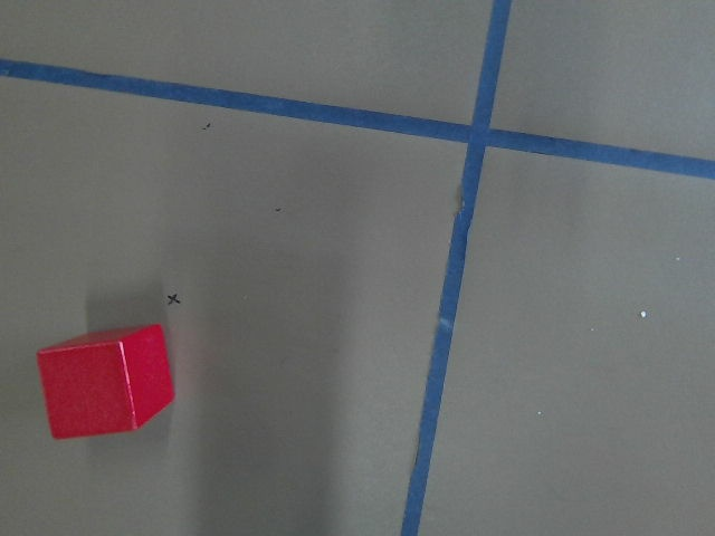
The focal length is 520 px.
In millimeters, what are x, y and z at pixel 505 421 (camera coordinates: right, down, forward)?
(86, 91, 304)

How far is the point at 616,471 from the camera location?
0.976 feet

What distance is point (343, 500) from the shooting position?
0.321 meters

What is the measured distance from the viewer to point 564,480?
0.990ft

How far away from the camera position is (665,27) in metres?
0.277

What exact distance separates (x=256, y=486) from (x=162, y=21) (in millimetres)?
294

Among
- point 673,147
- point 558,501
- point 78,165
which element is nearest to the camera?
point 673,147

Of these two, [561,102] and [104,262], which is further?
[104,262]

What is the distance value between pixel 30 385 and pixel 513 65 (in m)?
0.365

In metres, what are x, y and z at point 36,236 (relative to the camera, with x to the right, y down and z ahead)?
(-0.209, -0.020, 0.335)

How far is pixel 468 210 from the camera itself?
298 mm

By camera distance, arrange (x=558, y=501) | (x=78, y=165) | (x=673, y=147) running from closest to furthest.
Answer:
(x=673, y=147)
(x=558, y=501)
(x=78, y=165)

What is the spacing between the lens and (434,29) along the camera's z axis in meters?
0.293

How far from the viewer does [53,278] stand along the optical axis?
0.335m

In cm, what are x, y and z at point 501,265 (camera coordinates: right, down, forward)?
(8.2, -0.1, 29.7)

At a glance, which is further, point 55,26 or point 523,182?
point 55,26

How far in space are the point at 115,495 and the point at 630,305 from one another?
34.3 cm

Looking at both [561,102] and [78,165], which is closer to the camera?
[561,102]

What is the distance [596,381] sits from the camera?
0.295m

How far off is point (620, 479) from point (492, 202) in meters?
0.176

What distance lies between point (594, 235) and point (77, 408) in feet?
0.978

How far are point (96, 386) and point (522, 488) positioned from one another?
24.7 cm

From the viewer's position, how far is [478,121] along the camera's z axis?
29.3 cm
